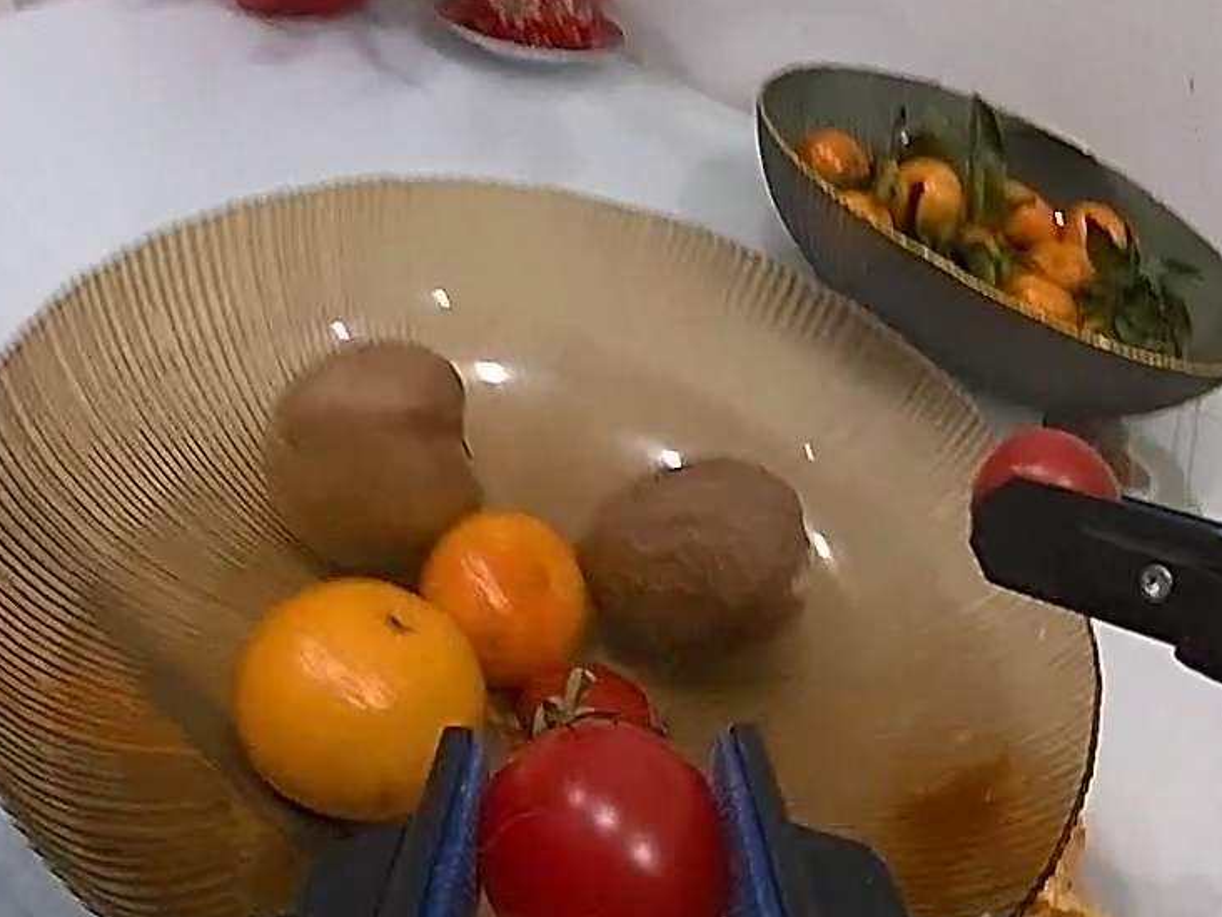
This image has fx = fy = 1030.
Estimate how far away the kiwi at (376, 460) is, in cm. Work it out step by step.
Physical size ≈ 5.4 cm
Opposite edges: (266, 479), (467, 445)
Size in pixels = √((467 − 266)² + (479 − 445)²) = 204 px
Depth = focal length × physical size / size in pixels = 1030 × 5.4 / 204 = 27.3 cm
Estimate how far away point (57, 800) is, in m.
0.17
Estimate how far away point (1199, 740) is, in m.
0.31
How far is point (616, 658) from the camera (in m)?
0.28
